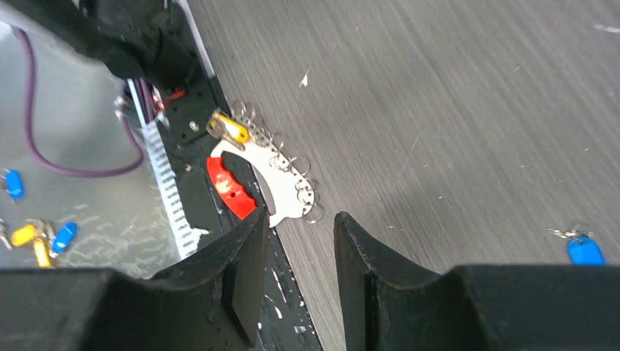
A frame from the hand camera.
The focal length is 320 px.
### If a vertical line is drawn on the image halfway between the blue-tagged key @ column 65, row 235 and the yellow-tagged key @ column 237, row 131, is the yellow-tagged key @ column 237, row 131 to its left or right?
(1) left (2) right
(2)

### If this photo were rotated 90 degrees clockwise, would the yellow-tagged key @ column 237, row 131 end up below or above the blue-tagged key @ column 65, row 235?
(1) below (2) above
(1)

